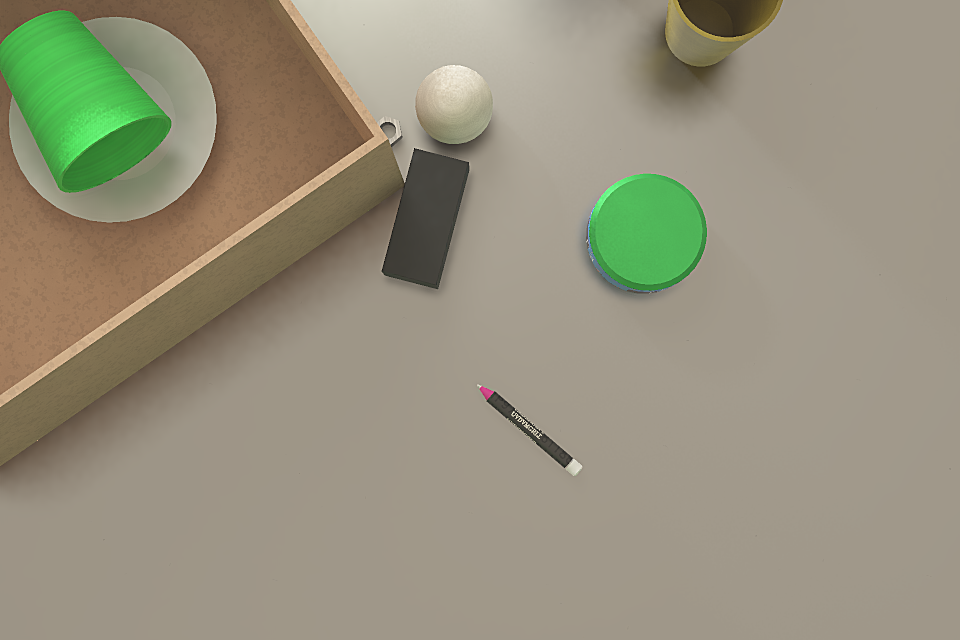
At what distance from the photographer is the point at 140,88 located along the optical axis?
886 millimetres

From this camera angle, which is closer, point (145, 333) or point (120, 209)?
point (145, 333)

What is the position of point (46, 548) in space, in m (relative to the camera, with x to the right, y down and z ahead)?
(-0.319, 0.168, 0.926)

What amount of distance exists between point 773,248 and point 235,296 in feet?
1.307

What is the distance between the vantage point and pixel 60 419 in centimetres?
91.5

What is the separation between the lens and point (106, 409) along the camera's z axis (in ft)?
3.059

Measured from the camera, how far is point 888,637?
0.920 meters

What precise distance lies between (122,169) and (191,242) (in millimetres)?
74

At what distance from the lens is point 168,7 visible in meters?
0.947

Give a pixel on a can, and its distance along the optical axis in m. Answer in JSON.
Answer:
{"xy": [646, 233], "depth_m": 0.904}

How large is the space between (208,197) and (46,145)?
0.125 metres

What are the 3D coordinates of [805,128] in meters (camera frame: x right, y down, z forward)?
(0.244, -0.143, 0.943)

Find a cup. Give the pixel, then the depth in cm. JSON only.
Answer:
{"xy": [79, 102], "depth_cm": 85.1}

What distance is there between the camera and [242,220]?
3.076 feet

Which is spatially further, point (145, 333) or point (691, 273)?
point (691, 273)

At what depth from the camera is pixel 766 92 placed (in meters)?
0.945

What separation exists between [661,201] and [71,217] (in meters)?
0.436

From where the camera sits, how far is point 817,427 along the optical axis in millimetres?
930
